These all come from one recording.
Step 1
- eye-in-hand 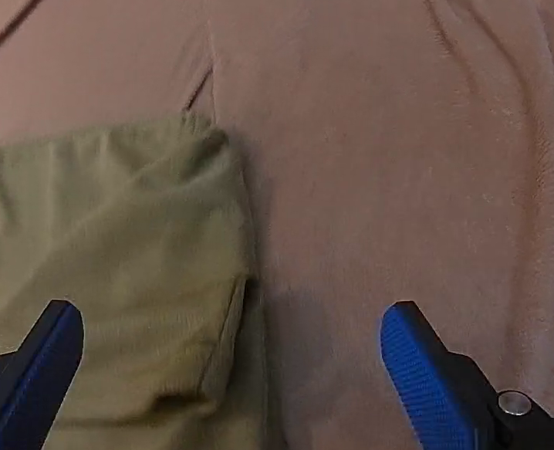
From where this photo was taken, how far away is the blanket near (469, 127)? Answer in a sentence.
The blanket near (469, 127) is at a depth of 17.9cm.
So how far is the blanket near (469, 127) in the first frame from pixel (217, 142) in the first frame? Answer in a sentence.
distance from the blanket near (469, 127) in the first frame to pixel (217, 142) in the first frame is roughly 11.1cm
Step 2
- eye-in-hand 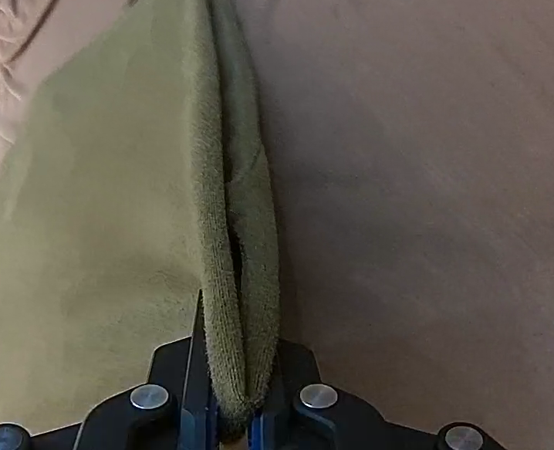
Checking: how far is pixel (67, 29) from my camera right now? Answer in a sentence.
Pixel (67, 29) appears at a camera distance of 44.4cm.
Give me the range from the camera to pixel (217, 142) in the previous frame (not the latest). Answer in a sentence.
The estimated depth of pixel (217, 142) in the previous frame (not the latest) from the camera is 21.6cm.
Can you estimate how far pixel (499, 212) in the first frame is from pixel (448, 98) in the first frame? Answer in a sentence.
The straight-line distance between pixel (448, 98) in the first frame and pixel (499, 212) in the first frame is 5.4cm.
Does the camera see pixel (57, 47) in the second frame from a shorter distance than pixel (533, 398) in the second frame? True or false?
false
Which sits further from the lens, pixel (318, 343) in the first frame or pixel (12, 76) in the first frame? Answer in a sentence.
In terms of distance to the camera, between pixel (12, 76) in the first frame and pixel (318, 343) in the first frame the larger belongs to pixel (12, 76) in the first frame.
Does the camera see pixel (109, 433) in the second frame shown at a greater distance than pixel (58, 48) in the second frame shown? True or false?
false
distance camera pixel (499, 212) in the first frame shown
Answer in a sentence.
The distance between the lens and pixel (499, 212) in the first frame shown is 16.2cm.
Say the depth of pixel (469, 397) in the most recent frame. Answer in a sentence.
Pixel (469, 397) in the most recent frame appears at a camera distance of 10.8cm.
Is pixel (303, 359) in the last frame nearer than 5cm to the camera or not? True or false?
false
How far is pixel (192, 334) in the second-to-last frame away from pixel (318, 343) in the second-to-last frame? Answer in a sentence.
Going straight from pixel (192, 334) in the second-to-last frame to pixel (318, 343) in the second-to-last frame covers 4.9cm.
